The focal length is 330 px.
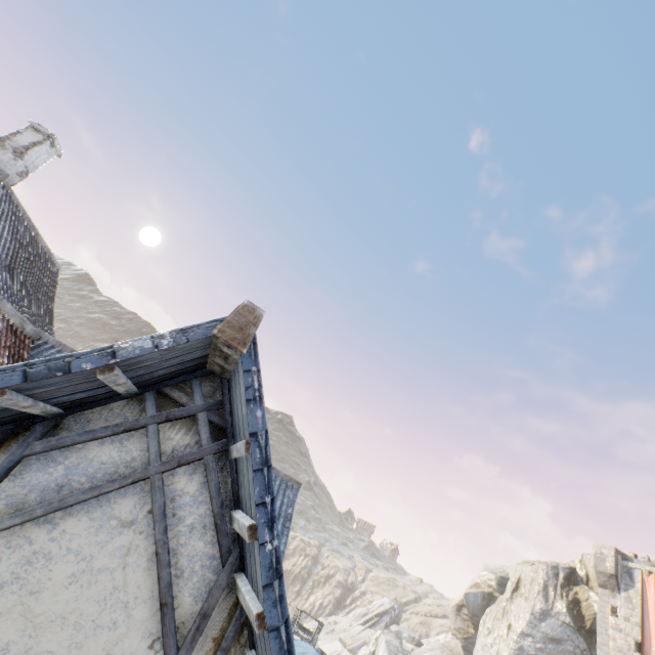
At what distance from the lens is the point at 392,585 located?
6606 cm

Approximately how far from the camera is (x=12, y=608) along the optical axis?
74.8 inches

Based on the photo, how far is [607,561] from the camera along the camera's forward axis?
2505 centimetres

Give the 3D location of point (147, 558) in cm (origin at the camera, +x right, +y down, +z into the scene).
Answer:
(-121, 155, 220)

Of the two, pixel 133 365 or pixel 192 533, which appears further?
pixel 192 533

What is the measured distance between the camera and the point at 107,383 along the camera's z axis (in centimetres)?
195

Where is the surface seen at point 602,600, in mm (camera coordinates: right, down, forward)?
(20465, 20313, 24391)

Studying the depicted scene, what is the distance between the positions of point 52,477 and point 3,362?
20.8 feet

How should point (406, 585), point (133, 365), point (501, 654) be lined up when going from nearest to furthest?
1. point (133, 365)
2. point (501, 654)
3. point (406, 585)

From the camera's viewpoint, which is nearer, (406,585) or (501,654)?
(501,654)

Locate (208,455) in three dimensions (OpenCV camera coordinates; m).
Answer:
(-0.92, 0.99, 2.52)

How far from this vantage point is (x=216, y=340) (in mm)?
2092

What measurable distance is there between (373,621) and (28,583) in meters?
56.4

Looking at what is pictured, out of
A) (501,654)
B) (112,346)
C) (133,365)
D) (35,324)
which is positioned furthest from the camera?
(501,654)

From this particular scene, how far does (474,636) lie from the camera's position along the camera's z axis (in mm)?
34125

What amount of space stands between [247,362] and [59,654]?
1.98 meters

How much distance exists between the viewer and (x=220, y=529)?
2375mm

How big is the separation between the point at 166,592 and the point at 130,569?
0.91ft

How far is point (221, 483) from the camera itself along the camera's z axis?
99.0 inches

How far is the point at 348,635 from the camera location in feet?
139

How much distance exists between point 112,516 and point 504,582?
46703 millimetres

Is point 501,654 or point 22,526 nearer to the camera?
point 22,526

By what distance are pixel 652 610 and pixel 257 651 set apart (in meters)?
34.0
